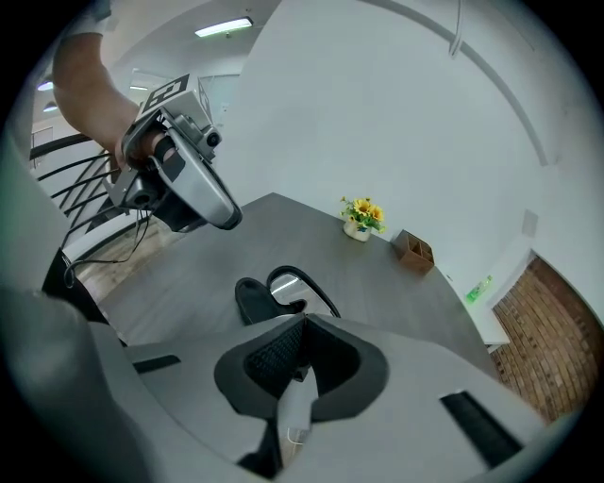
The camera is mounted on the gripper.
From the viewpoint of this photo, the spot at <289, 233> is 18 inches away.
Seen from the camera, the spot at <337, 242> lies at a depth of 21 inches.
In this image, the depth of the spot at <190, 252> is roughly 10 inches.
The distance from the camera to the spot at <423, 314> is 14 inches.
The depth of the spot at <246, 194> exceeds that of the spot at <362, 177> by 7 inches.
